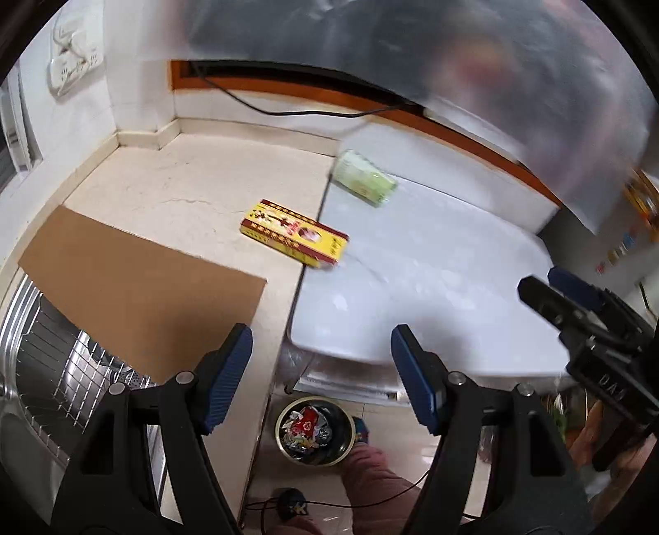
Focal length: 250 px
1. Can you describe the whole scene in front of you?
I'm looking down at a kitchen corner with a pale countertop, a metal sink with a wire rack on the left, and a smooth white surface on the right. A flat brown sheet lies partly over the sink, and a yellow and dark red box and a pale green packet rest nearby. Below, a person's legs and a round container holding crumpled wrappers are visible near the tiled floor, with black and blue gripper parts in the foreground.
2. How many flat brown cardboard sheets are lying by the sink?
There is one cardboard sheet.
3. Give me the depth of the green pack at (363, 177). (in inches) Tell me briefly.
Seen from the camera, the green pack at (363, 177) lies at a depth of 18.0 inches.
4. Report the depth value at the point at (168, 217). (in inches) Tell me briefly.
Measured from the camera, the point at (168, 217) is 15.2 inches away.
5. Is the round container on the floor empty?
No, it has wrappers in it.
